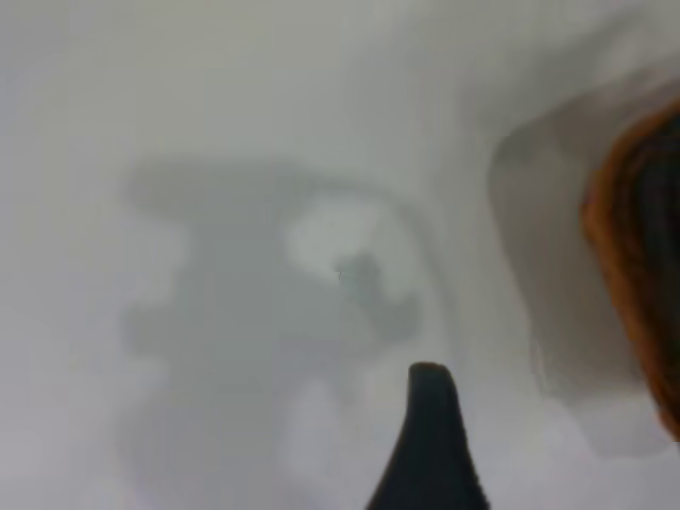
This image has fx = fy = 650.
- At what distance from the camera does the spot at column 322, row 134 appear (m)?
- 0.358 m
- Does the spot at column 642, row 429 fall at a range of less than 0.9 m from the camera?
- yep
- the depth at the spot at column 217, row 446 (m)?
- 0.367 m
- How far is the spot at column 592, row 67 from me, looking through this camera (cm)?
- 36.9 cm
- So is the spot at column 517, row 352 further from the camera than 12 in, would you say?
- yep
